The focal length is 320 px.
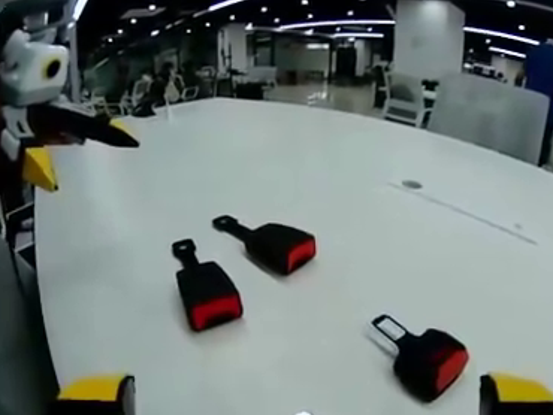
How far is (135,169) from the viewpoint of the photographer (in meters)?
0.67

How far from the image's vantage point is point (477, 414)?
16.2cm

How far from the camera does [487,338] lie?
0.23 metres

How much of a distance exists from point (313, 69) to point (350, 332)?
21.701ft

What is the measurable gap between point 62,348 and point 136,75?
6.79m

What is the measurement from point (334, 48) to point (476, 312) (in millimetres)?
6650

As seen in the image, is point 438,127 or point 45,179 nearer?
point 45,179

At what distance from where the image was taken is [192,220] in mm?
443

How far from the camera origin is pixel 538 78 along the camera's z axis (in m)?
1.54

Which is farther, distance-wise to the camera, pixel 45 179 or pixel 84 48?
pixel 84 48

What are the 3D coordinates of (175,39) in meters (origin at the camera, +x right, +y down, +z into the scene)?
(-2.157, -3.612, 5.805)

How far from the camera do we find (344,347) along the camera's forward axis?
239 millimetres

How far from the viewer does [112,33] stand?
17.086ft

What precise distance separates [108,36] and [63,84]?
683.3 centimetres

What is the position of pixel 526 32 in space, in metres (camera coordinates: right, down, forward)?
(4.717, -3.639, 3.956)

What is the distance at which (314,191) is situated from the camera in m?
0.53

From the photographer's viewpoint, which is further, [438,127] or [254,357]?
[438,127]

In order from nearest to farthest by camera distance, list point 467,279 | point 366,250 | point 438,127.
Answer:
point 467,279 < point 366,250 < point 438,127

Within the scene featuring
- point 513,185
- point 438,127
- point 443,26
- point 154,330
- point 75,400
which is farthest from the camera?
point 443,26

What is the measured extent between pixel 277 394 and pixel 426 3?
19.881ft

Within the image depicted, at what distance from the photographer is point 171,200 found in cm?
50.3

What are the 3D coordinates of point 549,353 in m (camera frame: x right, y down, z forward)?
(0.267, 0.134, 0.196)

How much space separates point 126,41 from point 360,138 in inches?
258.53
